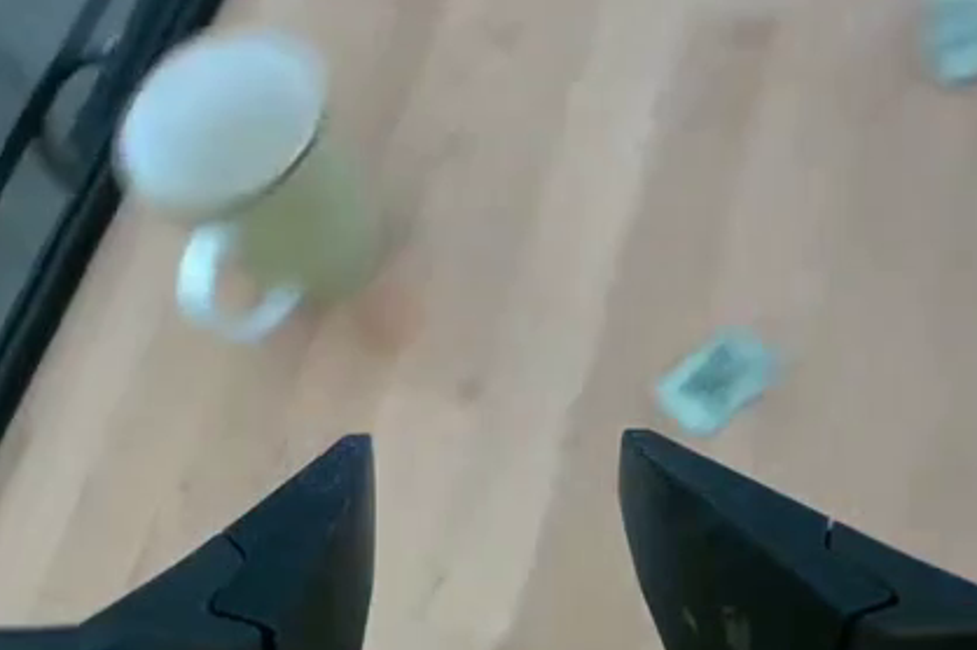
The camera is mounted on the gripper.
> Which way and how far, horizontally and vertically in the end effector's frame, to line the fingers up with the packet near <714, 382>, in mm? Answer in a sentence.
Aligning the claw with the packet near <714, 382> in gripper coordinates takes 126 mm right and 91 mm down.
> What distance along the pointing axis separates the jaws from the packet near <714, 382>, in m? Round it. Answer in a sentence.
Measured along the approach axis, the fingertips are short of the packet near <714, 382> by 0.23 m.
